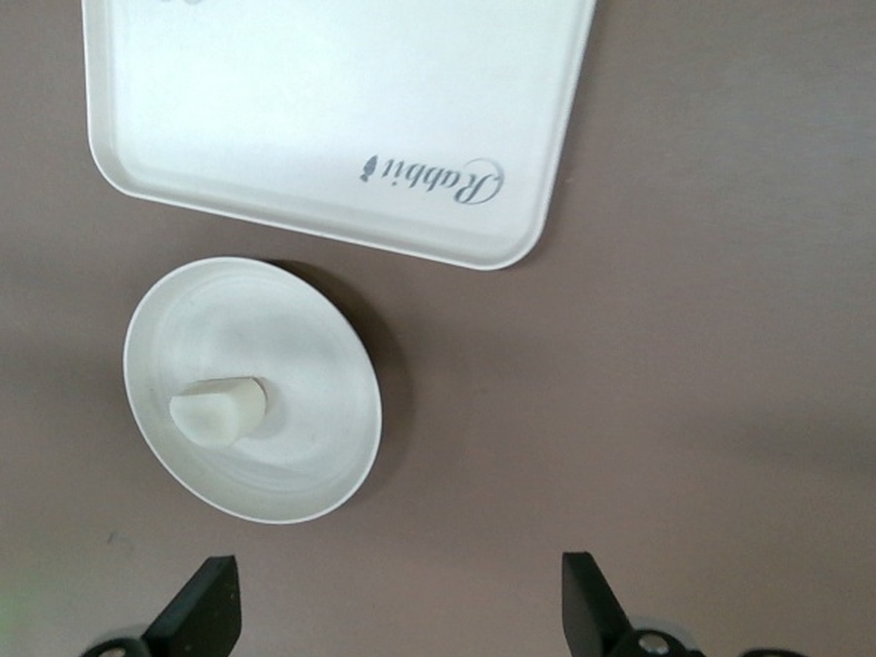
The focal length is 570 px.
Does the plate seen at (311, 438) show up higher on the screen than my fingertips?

Yes.

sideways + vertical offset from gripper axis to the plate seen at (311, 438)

In the end effector's frame, pointing the fingers straight at the plate seen at (311, 438) calls for a shift of 8.0cm to the left and 3.0cm down.

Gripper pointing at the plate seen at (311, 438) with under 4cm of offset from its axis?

no

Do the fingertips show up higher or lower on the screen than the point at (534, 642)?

In the 2D image, the fingertips appear higher than the point at (534, 642).

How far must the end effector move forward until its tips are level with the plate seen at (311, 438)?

The approach-axis offset between the TCP and the plate seen at (311, 438) is 25.7cm.

